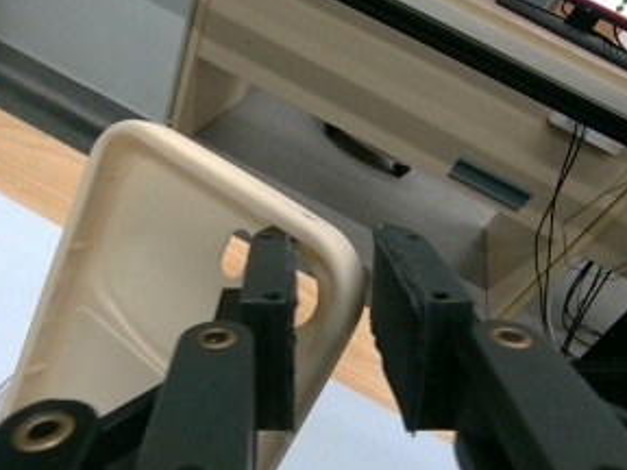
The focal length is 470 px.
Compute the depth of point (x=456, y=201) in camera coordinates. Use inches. 80.5 inches
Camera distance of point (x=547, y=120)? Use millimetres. 1147 millimetres
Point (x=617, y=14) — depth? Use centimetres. 126.7 centimetres
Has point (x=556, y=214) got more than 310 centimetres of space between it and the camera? No
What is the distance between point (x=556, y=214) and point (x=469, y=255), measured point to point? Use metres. 0.517 metres
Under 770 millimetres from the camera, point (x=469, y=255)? No
